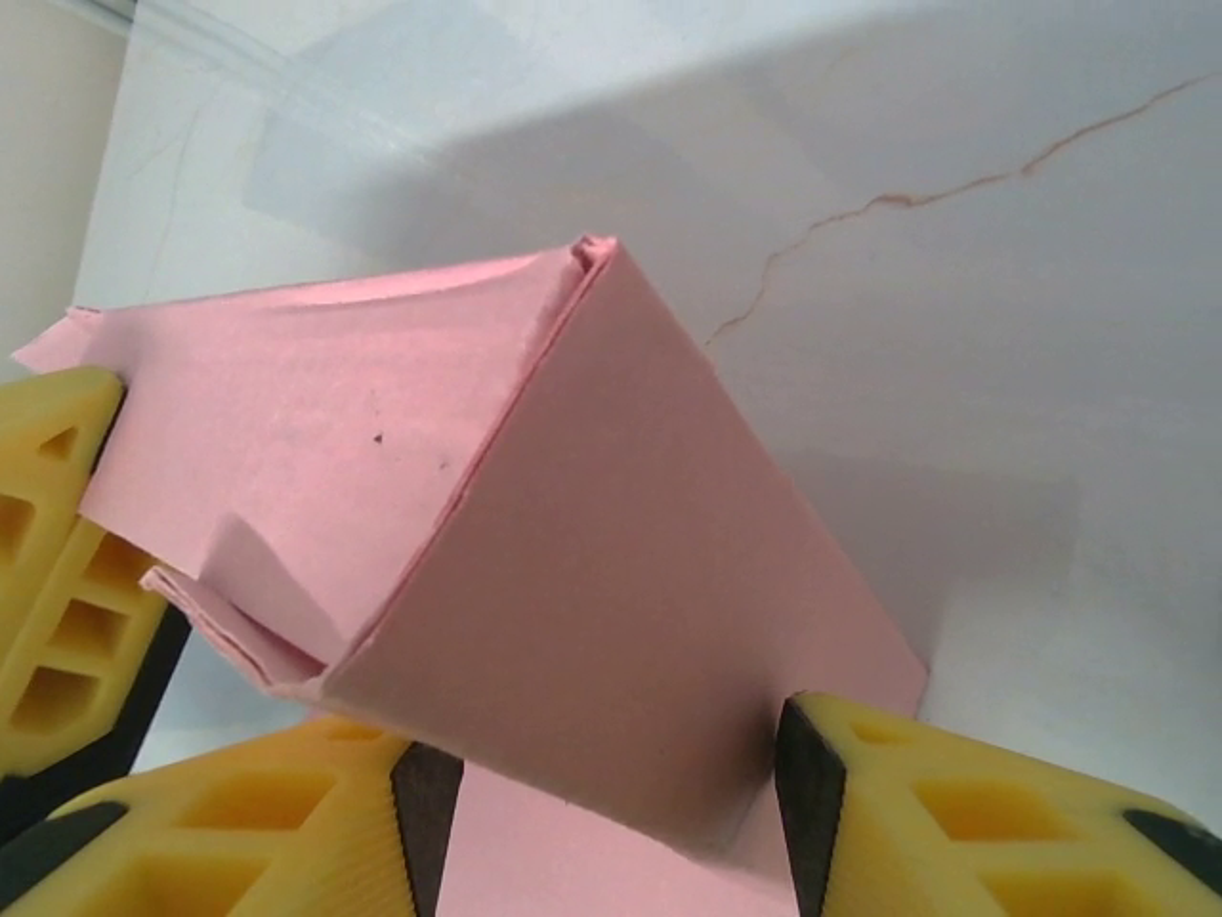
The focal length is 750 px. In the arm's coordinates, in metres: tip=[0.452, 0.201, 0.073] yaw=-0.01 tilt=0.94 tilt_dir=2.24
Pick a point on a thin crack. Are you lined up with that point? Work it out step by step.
Thin crack: at (898, 201)
Going straight down, the gripper lands at: (824, 695)
Gap right in the image ~ 0.020 m
Gap up in the image ~ 0.091 m
Image right, in the arm's axes = (cos(yaw), sin(yaw)) = (cos(-0.01), sin(-0.01)) = (1.000, -0.010)
Image up, in the arm's axes = (-sin(yaw), cos(yaw)) = (0.010, 1.000)
Move = gap right * image right + gap up * image up = 0.020 * (1.000, -0.010) + 0.091 * (0.010, 1.000) = (0.021, 0.091) m
Target = tip + move = (0.452, 0.201) + (0.021, 0.091) = (0.473, 0.292) m
Distance to move = sqrt(0.021**2 + 0.091**2) = 0.093 m
Lined up (within 0.02 m)? 0.093 >= 0.02, so no
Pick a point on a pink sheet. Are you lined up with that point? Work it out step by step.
Pink sheet: at (468, 507)
Going straight down, the gripper lands at: (824, 695)
Gap right in the image ~ 0.015 m (measured in the arm's xy plane; from this camera angle, the point appears left of the landing spot)
Gap up in the image ~ 0.022 m
Image right, in the arm's axes = (cos(yaw), sin(yaw)) = (cos(-0.01), sin(-0.01)) = (1.000, -0.010)
Image up, in the arm's axes = (-sin(yaw), cos(yaw)) = (0.010, 1.000)
Move = gap right * image right + gap up * image up = 0.015 * (1.000, -0.010) + 0.022 * (0.010, 1.000) = (0.015, 0.022) m
Target = tip + move = (0.452, 0.201) + (0.015, 0.022) = (0.467, 0.223) m
Distance to move = sqrt(0.015**2 + 0.022**2) = 0.027 m
Lined up (within 0.02 m)? 0.027 >= 0.02, so no
